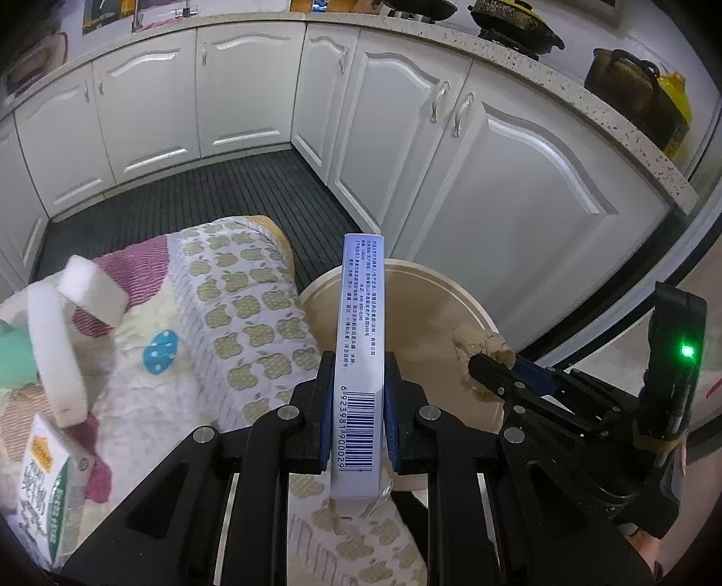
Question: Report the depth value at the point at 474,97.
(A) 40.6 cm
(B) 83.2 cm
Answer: A

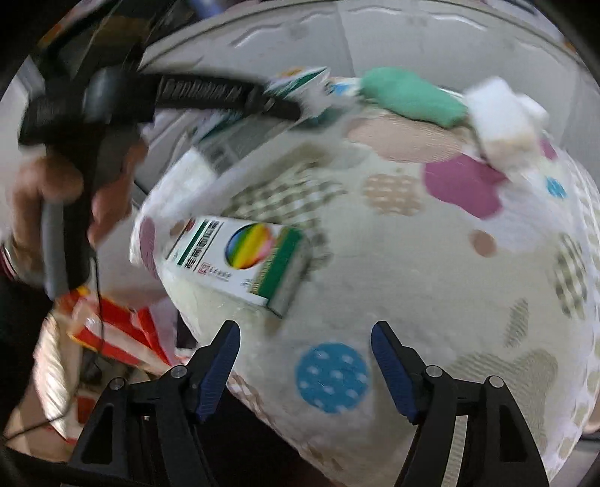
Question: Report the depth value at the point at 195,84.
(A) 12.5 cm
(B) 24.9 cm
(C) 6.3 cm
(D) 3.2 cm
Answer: C

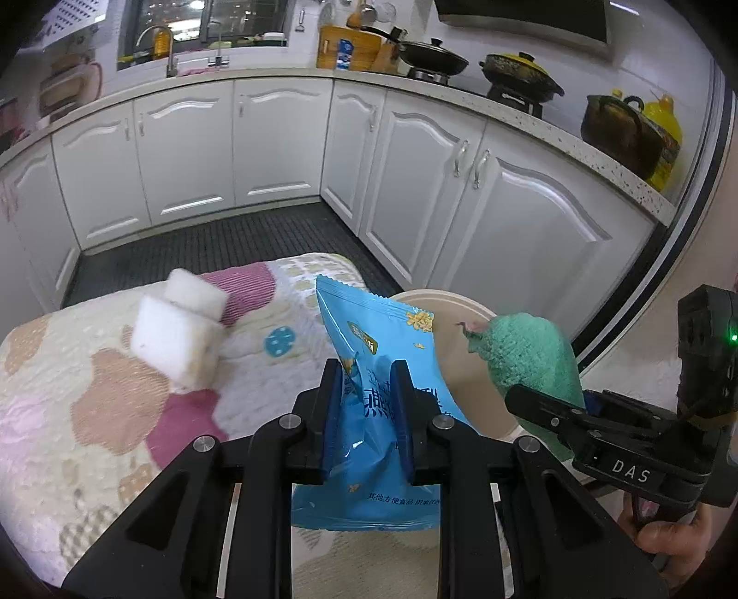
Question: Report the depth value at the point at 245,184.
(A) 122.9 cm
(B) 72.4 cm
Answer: A

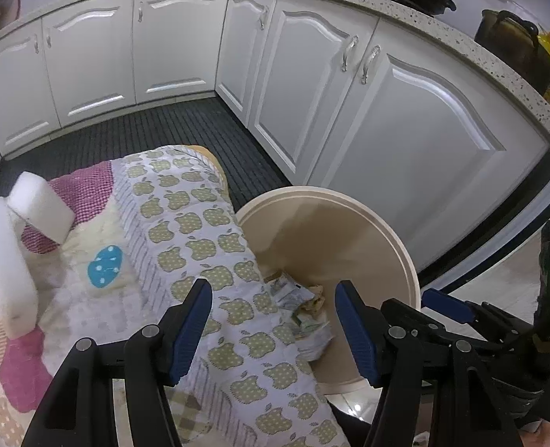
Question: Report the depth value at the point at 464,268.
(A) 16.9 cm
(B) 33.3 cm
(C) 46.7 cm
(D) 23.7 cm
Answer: B

